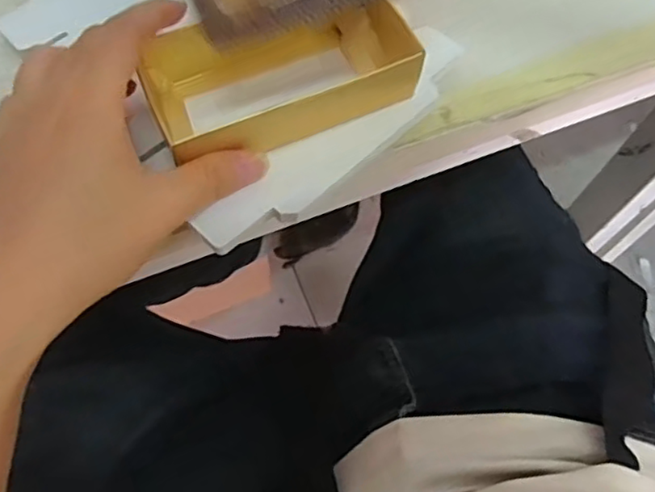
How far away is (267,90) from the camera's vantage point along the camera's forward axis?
1.037ft

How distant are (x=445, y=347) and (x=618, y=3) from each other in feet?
0.75

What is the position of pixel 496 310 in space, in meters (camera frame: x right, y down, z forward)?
(0.114, 0.042, 0.425)

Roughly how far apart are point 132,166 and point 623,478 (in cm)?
27.3

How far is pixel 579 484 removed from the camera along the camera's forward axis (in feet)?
1.00

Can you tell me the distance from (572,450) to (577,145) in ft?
3.07

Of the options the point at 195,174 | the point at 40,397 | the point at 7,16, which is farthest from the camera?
the point at 40,397

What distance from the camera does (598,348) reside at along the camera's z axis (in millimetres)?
401

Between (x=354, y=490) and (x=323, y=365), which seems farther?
(x=323, y=365)

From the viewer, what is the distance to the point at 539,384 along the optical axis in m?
0.38

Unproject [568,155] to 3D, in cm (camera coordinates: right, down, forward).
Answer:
(46.4, -17.7, 117.5)

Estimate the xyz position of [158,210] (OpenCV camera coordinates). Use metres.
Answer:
(-0.061, -0.014, 0.228)

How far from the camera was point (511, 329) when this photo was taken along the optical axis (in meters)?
0.41

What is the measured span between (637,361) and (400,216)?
205 millimetres

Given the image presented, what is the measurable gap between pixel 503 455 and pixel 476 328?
9.3cm

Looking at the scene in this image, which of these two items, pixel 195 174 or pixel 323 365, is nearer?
pixel 195 174

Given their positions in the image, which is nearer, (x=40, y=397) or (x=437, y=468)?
(x=437, y=468)

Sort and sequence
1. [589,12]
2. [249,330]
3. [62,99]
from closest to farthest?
[62,99] → [589,12] → [249,330]

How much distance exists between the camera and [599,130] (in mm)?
1109

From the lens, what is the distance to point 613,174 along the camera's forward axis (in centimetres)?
63.2

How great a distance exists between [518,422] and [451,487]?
61 millimetres

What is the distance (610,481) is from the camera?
313mm

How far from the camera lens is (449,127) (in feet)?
0.97
